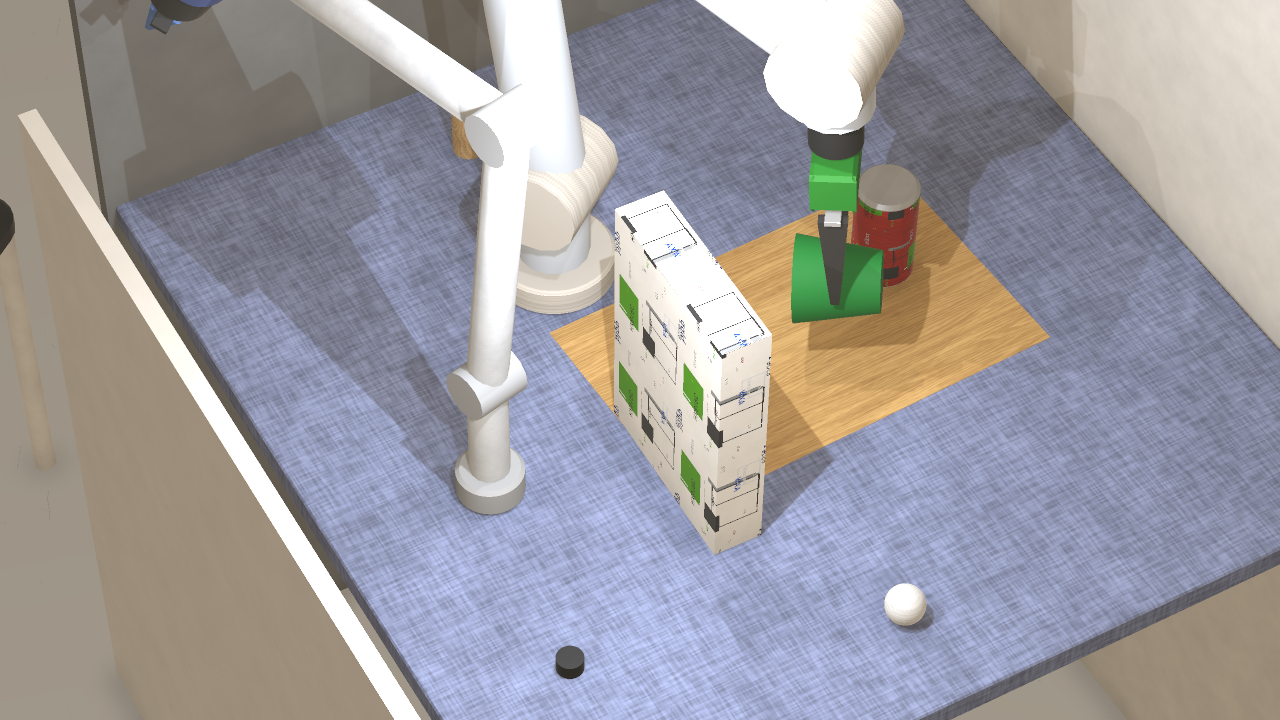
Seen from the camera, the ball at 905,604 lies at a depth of 3.26 m.
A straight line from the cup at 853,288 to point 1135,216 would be 0.42 m long.
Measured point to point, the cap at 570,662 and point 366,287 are 0.53 m apart.
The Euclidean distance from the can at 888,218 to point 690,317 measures 0.40 m.
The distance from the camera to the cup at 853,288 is 3.37 m.
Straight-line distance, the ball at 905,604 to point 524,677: 0.36 m.
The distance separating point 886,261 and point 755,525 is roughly 0.36 m.
